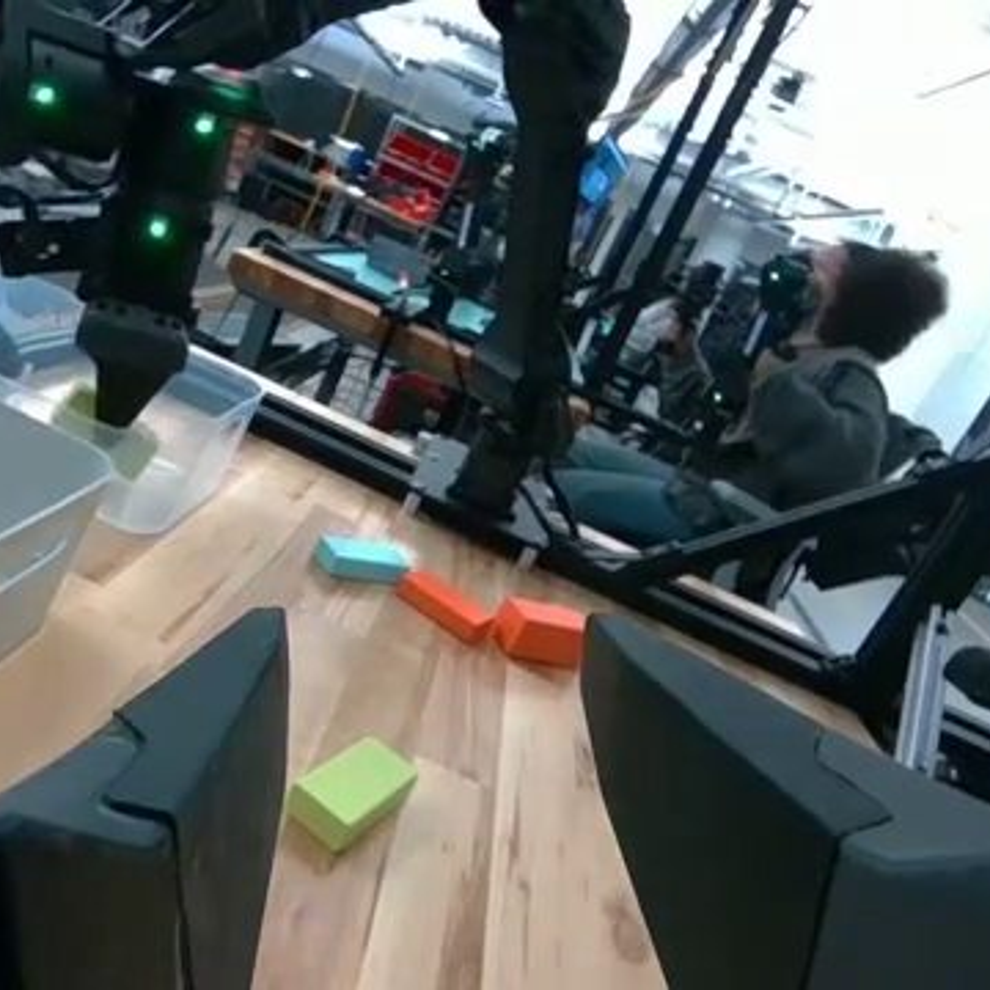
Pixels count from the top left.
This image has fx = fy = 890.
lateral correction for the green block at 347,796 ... left
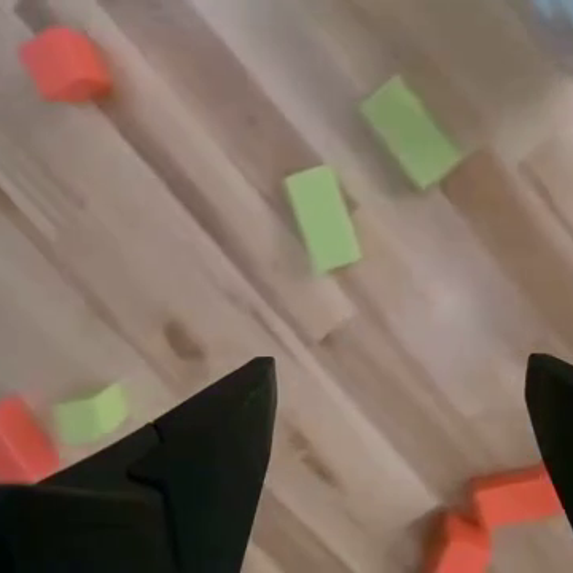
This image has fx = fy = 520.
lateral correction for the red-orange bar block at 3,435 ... left
